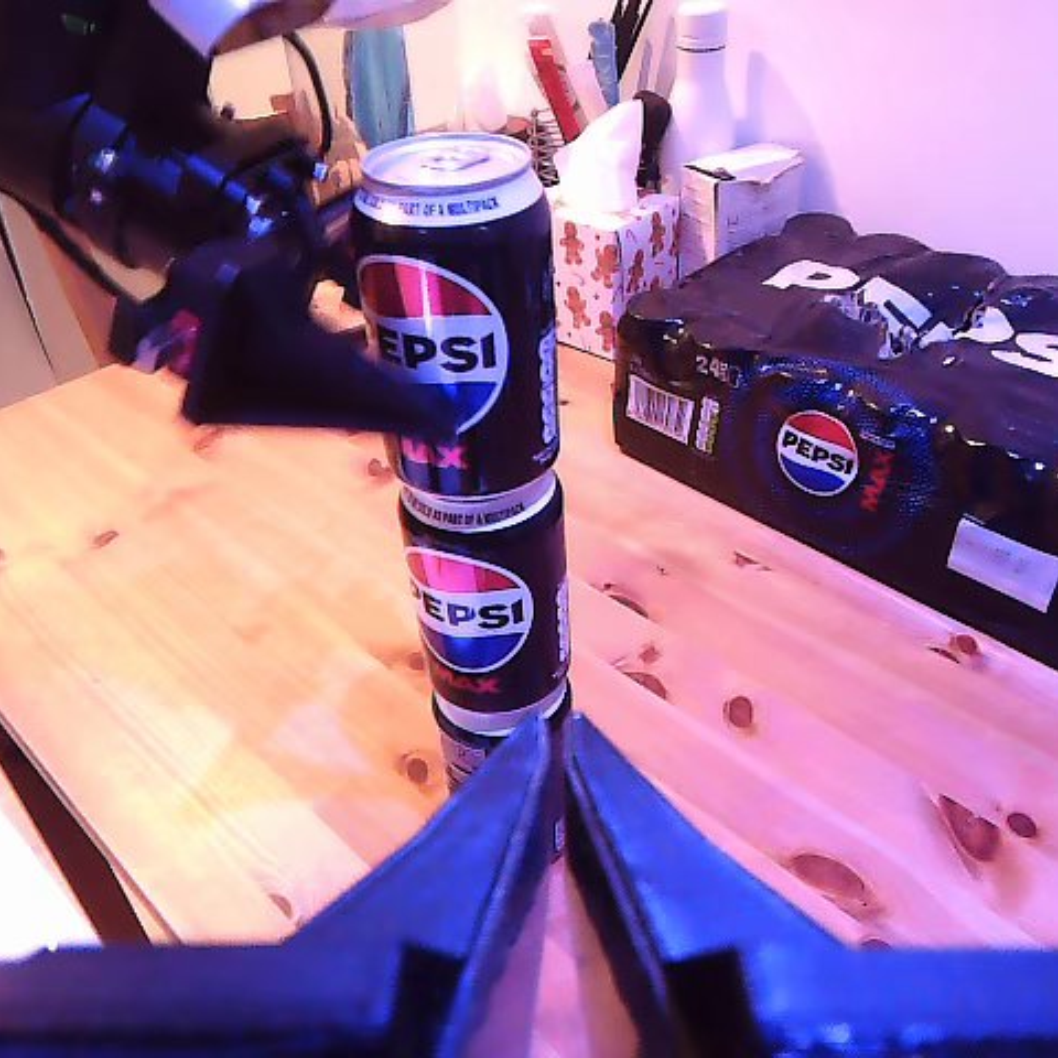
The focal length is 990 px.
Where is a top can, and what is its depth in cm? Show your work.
Pixel: (439, 177)
Edges: (364, 179), (536, 179)
Size in the image = 536 - 364 = 172 px
True size ≈ 5.1 cm
Distance from the camera = focal length × true size / size in the image = 990 × 5.1 / 172 = 29.4 cm
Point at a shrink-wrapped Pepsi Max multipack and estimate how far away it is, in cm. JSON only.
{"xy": [1001, 441], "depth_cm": 56.2}
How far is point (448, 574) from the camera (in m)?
0.372
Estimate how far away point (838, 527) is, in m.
0.655
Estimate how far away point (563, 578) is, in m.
0.400
